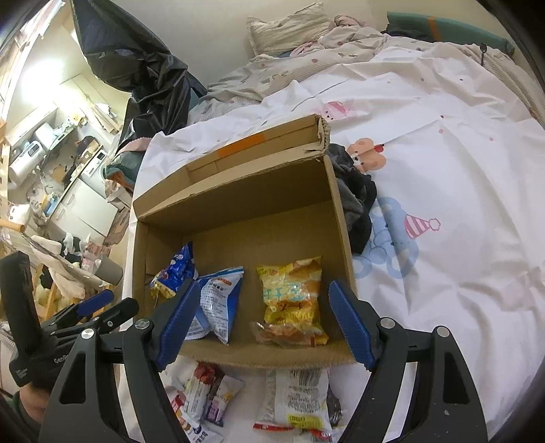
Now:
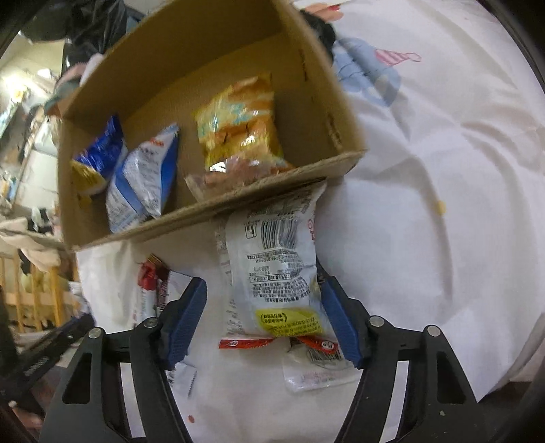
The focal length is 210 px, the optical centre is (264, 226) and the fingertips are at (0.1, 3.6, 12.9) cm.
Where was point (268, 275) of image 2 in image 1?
[299, 398]
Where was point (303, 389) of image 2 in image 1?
out of view
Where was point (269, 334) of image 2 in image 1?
[291, 425]
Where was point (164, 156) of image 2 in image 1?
[230, 291]
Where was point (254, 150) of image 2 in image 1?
[302, 323]
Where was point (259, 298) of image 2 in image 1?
[291, 407]
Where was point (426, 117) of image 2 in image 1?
[430, 289]
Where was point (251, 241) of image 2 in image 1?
[292, 379]
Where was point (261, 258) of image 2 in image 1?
[296, 389]
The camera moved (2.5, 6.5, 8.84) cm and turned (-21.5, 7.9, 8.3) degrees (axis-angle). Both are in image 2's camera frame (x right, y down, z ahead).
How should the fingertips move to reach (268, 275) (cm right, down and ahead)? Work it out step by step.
In image 1: (299, 398)
Lens distortion: too large to triangulate
Depth ≈ 10.9 cm
Right of the camera = (x − centre x) × depth / focal length = (268 − 264) × 10.9 / 210 = 0.2 cm
Down from the camera = (y − centre y) × depth / focal length = (275 − 226) × 10.9 / 210 = 2.5 cm
Offset = (right, down, depth) − fingertips = (0.2, 2.5, 10.9) − (0.1, 3.6, 12.9) = (0.1, -1.1, -2.0) cm
Would closing now pinch that exact spot? maybe
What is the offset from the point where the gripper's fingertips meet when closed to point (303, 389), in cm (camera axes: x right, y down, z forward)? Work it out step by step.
In image 1: out of view, so can't triangulate
Depth ≈ 12.4 cm
Right of the camera ≈ 3.0 cm
Down from the camera ≈ 12.6 cm
Offset = (right, down, depth) − fingertips = (3.0, 12.6, 12.4) − (0.1, 3.6, 12.9) = (2.9, 9.0, -0.5) cm
Would closing now pinch that exact spot? no
